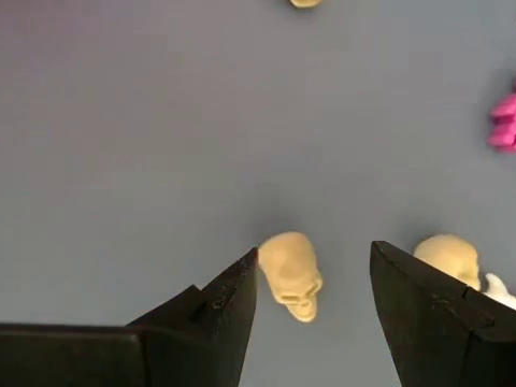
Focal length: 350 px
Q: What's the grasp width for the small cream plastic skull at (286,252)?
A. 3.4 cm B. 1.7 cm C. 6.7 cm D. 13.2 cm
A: B.
